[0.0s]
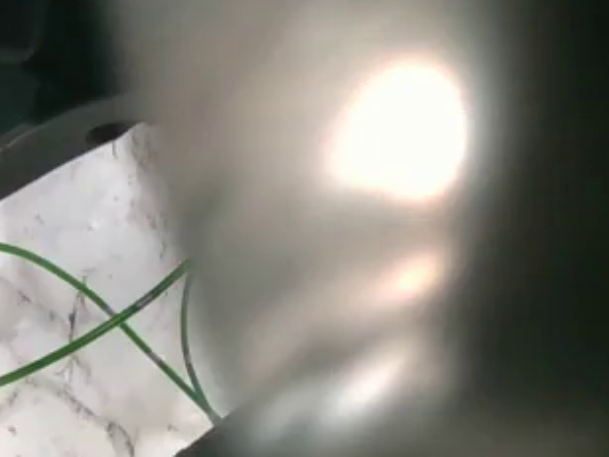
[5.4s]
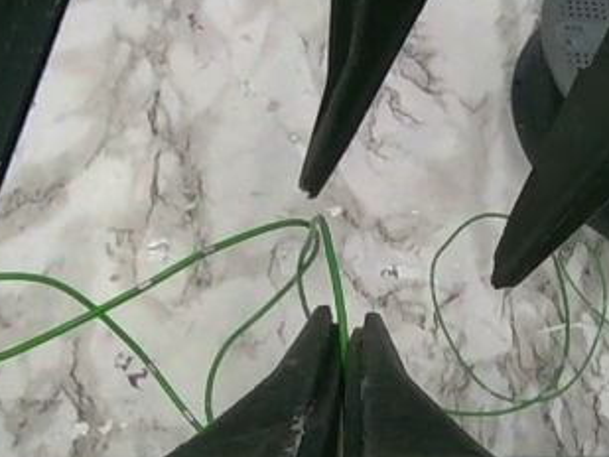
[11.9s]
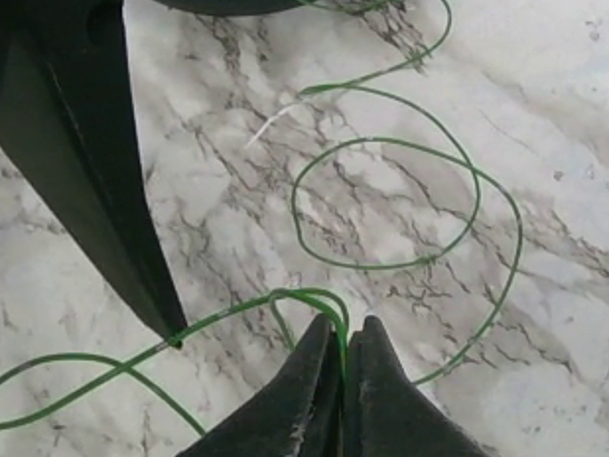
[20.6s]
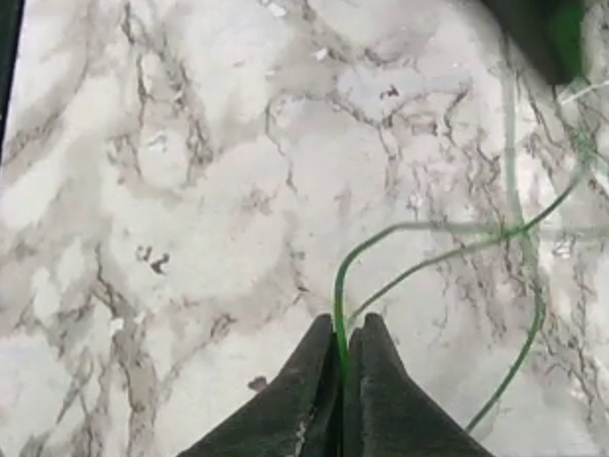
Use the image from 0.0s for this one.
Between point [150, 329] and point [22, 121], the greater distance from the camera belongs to point [150, 329].
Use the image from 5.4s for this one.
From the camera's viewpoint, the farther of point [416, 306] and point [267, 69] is point [267, 69].
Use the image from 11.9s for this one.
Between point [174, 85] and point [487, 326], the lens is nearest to point [487, 326].
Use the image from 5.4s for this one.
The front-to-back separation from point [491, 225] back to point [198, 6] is 66 millimeters.
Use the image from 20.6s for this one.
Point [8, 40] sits 464 millimeters from the camera.
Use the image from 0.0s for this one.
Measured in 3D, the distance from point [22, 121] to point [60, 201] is 170 millimeters.
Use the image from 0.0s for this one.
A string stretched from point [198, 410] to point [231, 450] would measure 187 millimeters.
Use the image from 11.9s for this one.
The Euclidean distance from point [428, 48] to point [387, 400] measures 290 millimeters.
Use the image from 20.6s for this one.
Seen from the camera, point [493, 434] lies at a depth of 294 millimeters.
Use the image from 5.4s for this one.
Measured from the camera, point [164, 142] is 440 millimeters away.
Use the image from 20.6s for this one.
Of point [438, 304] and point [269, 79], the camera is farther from point [269, 79].
